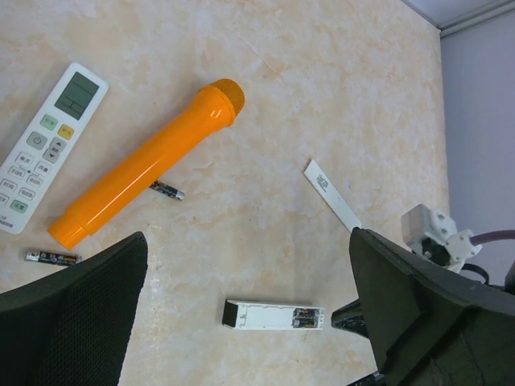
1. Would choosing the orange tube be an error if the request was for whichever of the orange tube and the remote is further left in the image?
yes
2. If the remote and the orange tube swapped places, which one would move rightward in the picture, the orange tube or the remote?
the remote
